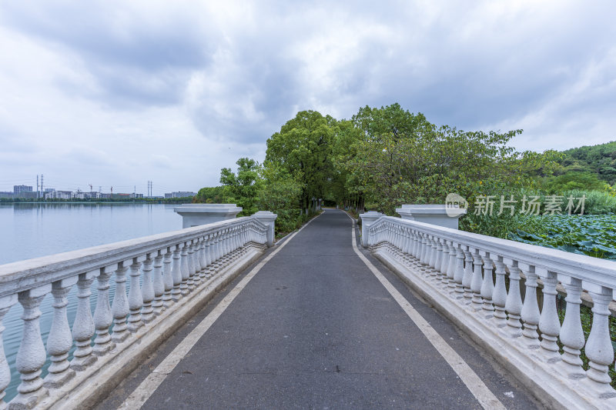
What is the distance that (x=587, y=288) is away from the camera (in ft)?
6.54

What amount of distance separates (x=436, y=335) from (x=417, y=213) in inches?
143

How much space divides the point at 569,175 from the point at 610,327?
179 feet

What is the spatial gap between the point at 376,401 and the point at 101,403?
2.02 meters

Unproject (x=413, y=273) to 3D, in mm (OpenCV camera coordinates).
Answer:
(2034, 1316, 5723)

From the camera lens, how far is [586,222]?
38.9 feet

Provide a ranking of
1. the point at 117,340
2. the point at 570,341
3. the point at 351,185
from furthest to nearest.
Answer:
the point at 351,185
the point at 117,340
the point at 570,341

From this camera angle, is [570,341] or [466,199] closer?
[570,341]

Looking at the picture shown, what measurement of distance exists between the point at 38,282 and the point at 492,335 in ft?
12.7

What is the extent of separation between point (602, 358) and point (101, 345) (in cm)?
375

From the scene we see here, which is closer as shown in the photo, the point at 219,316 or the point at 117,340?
the point at 117,340

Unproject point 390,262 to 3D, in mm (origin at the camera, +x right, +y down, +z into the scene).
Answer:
(1957, 1365, 7043)

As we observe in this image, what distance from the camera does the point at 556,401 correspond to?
206 centimetres

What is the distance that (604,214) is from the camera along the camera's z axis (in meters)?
22.1

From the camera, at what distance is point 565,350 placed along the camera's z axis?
86.2 inches

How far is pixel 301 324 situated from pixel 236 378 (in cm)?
128

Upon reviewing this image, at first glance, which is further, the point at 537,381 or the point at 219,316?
the point at 219,316

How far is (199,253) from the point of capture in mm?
4852

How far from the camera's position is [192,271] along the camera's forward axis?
4.49 meters

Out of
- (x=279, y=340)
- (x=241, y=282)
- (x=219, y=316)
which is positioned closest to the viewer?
(x=279, y=340)

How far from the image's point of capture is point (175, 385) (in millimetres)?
2424

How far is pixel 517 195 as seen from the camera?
23.1 feet

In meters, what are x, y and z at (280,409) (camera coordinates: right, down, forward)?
(-0.20, 1.48, 2.15)
